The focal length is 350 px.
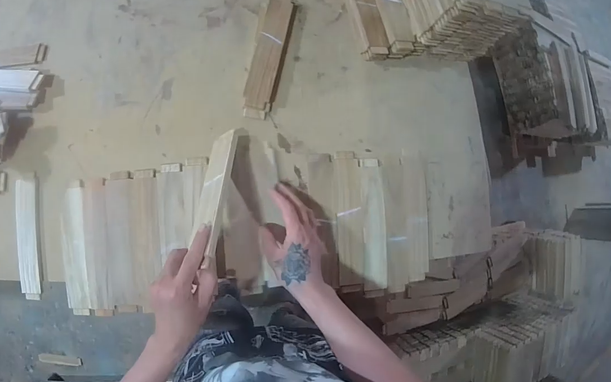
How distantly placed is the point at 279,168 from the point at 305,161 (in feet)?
0.157

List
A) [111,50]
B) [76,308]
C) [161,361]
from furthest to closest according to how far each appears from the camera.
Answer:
[111,50]
[76,308]
[161,361]

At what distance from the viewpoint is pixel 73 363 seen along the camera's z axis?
116.0 centimetres

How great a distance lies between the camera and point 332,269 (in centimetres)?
58.5

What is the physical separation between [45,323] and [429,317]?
5.292 feet

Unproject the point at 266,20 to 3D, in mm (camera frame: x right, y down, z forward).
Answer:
(-58, -316, 588)

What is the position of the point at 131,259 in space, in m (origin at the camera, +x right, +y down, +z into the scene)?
(-0.283, 0.113, 0.510)

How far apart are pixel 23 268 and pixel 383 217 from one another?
0.662 m

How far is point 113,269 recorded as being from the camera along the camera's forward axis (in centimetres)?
50.4

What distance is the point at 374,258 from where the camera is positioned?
600mm

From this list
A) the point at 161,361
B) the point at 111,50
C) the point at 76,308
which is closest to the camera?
the point at 161,361

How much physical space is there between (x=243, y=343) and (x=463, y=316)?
4.064 feet

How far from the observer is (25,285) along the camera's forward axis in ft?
1.504

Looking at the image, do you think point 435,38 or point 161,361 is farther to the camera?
point 435,38

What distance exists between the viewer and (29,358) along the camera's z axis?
109.8 cm

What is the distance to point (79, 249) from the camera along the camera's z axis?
0.495 metres

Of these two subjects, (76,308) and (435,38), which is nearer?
(76,308)

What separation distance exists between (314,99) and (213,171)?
0.226 meters

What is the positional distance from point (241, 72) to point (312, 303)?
404mm

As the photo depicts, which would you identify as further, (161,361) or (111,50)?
(111,50)

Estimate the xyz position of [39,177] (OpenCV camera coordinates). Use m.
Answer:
(-0.474, -0.032, 0.490)

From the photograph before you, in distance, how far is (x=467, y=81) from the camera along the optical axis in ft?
2.239

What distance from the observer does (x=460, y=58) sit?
659mm
